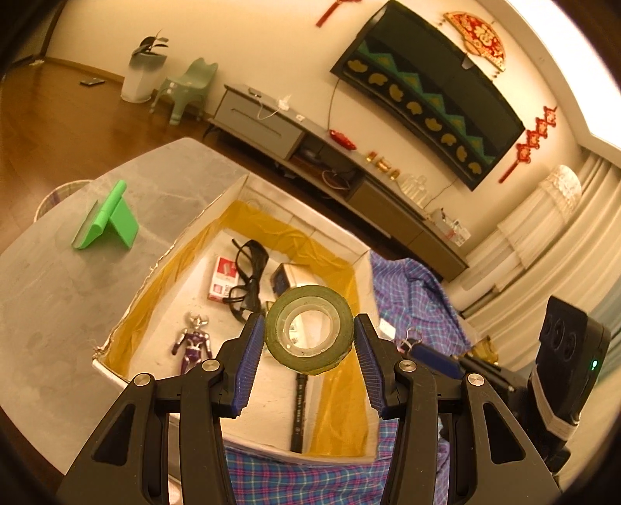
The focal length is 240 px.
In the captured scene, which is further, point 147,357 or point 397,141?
point 397,141

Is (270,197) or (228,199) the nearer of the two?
(228,199)

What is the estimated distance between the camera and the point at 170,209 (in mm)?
358

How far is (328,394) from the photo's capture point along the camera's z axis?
0.262 metres

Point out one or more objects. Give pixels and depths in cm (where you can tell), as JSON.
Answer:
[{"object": "green tape roll", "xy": [311, 359], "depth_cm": 11.1}, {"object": "grey tabletop", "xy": [46, 295]}, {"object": "green stand", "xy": [108, 217], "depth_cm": 22.0}, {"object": "black pen", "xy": [298, 404], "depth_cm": 26.0}, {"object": "white box", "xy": [189, 231], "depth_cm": 20.6}]

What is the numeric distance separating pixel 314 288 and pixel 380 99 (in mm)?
1710

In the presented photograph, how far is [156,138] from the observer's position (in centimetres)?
122.4

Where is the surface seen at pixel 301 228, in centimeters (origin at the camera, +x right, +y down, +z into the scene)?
(-0.8, -4.5, 36.7)

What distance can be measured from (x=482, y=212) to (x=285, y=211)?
7.163ft

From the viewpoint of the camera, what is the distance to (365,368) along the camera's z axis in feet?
0.312

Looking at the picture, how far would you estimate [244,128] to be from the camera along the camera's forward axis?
1.397 meters

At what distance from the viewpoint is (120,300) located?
222mm

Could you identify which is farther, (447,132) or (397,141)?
(397,141)

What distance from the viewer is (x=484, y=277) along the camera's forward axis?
162.8cm

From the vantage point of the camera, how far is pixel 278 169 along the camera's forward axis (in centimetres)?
175.0

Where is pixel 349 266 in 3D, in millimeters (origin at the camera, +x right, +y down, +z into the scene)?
(70, 15, 395)

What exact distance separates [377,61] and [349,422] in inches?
71.50

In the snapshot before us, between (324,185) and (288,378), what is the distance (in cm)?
142.7
